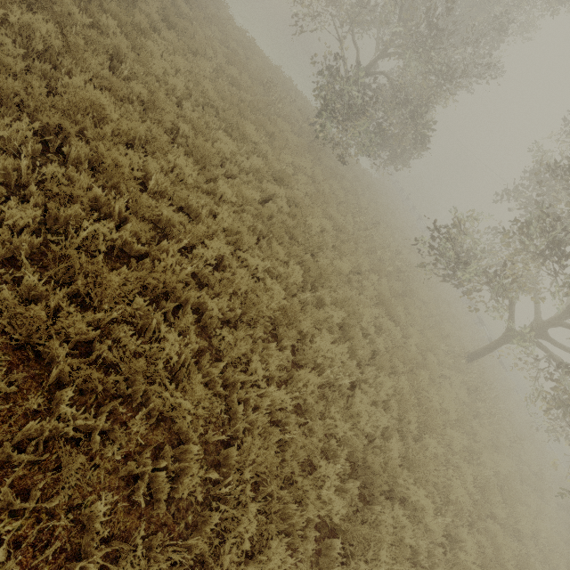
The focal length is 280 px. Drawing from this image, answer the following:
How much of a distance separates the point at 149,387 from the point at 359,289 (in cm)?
765

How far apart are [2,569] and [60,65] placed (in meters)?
6.85

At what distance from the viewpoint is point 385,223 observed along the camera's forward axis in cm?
1873

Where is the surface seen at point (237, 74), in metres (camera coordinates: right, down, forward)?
(-1.93, -8.52, 11.52)

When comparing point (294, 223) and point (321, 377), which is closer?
point (321, 377)

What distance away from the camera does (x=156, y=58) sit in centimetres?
738

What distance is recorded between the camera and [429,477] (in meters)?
5.90

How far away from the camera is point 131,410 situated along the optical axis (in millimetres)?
3227

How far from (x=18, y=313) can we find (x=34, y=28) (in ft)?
16.9

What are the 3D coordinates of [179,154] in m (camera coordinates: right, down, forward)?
(-2.21, -2.74, 5.98)

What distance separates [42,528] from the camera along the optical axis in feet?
7.66

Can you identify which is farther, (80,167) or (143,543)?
(80,167)

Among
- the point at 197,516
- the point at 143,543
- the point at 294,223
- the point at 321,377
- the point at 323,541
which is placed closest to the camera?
the point at 143,543

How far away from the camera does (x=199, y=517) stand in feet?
10.3

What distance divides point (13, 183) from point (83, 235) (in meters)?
1.03

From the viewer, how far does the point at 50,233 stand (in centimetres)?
362

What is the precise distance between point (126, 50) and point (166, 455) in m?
7.66

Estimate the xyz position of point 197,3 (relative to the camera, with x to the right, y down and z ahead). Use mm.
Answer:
(-4420, -14202, 14359)

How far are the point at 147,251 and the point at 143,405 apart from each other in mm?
2315

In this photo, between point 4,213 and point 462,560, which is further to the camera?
point 462,560

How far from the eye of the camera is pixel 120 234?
3883 millimetres

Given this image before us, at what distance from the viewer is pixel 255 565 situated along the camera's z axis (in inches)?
120

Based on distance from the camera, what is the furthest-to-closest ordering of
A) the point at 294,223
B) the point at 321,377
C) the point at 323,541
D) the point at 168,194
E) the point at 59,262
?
the point at 294,223
the point at 321,377
the point at 168,194
the point at 323,541
the point at 59,262
